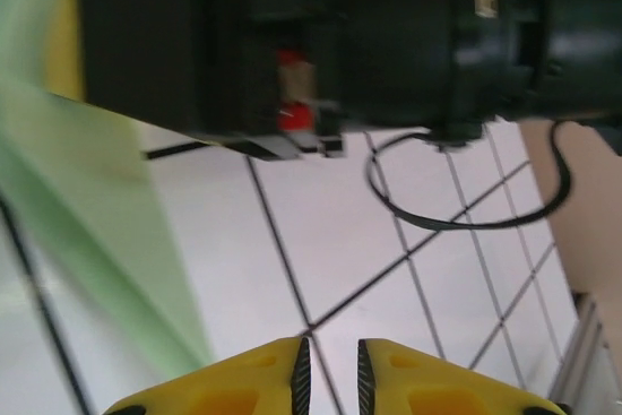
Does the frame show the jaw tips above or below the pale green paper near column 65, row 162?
below
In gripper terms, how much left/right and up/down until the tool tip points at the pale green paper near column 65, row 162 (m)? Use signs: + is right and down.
(-0.093, -0.015)
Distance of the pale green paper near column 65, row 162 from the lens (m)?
0.153
